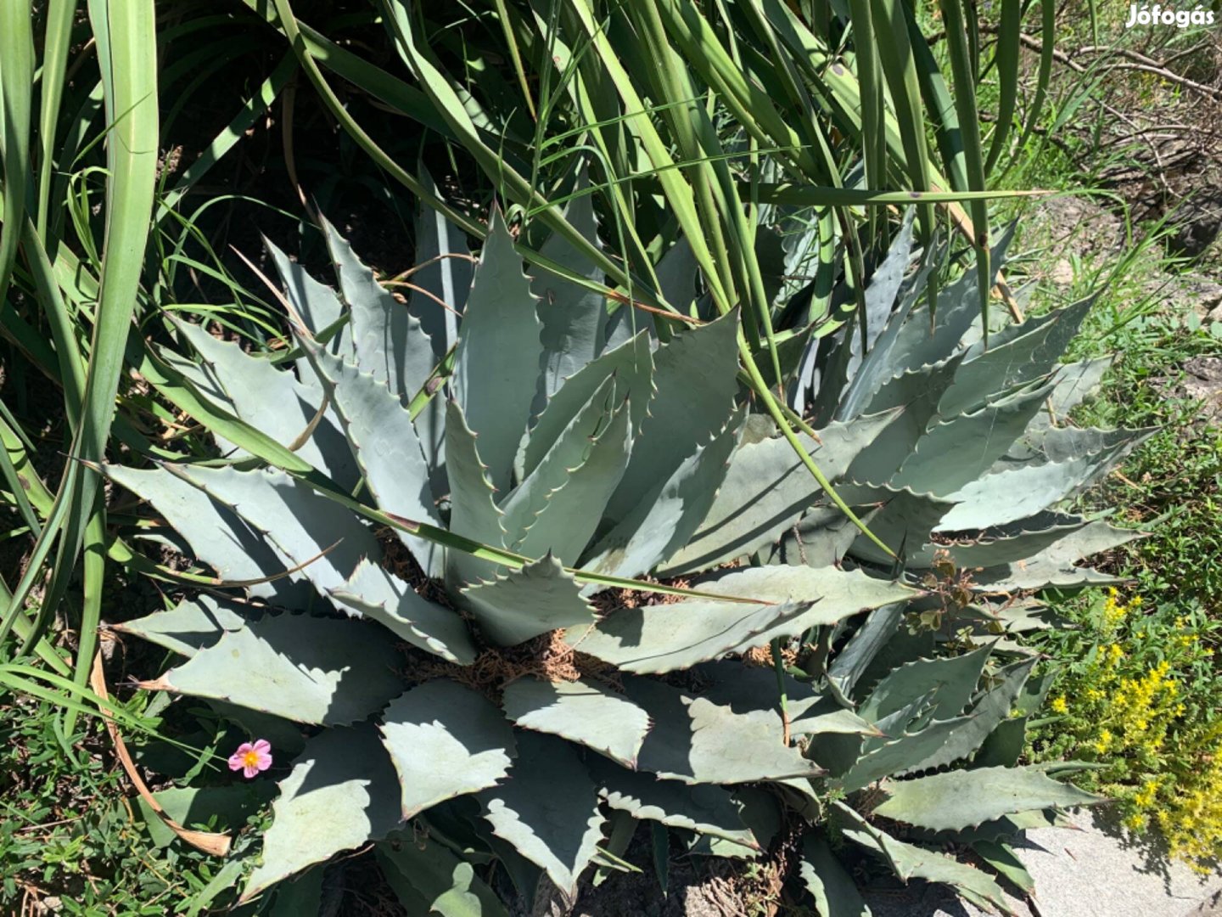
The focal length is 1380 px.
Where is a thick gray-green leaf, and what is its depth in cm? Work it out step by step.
Pixel: (732, 617)
Opposite edges: (583, 649), (910, 591)
Size in the image = sqrt((910 - 583)**2 + (649 - 591)**2) = 332 px
Real size ~ 25.0 cm
Depth = focal length * real size / size in the image = 1380 * 25.0 / 332 = 103.9 cm
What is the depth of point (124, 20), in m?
0.886
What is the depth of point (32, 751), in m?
1.092
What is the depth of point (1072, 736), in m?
1.409
